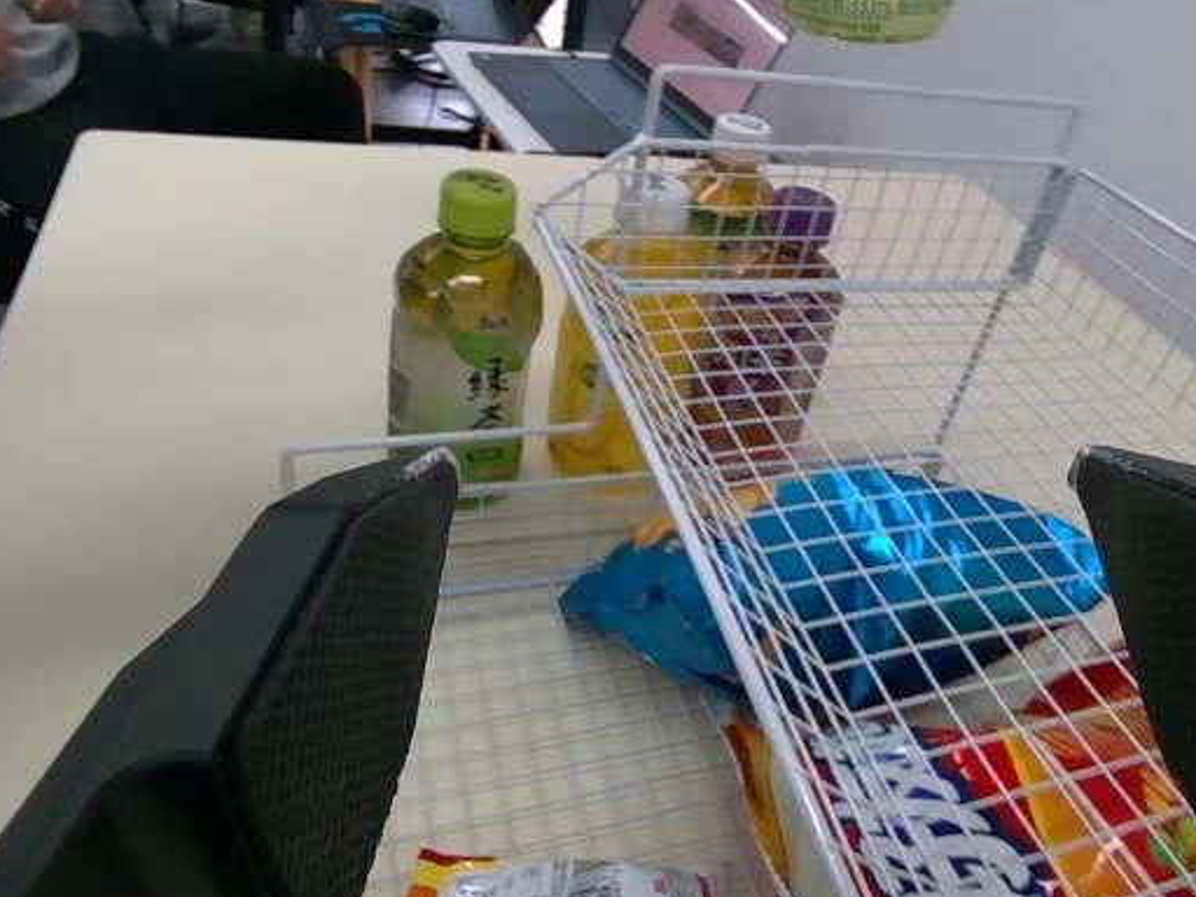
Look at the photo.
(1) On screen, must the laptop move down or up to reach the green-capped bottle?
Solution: down
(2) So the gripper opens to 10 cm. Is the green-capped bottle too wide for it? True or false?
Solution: false
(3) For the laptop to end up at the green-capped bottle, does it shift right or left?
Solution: left
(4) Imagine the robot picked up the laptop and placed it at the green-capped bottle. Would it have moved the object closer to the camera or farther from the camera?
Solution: closer
